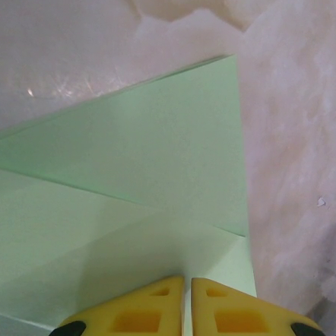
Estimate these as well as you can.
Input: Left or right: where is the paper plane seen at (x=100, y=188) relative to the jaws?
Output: Left.
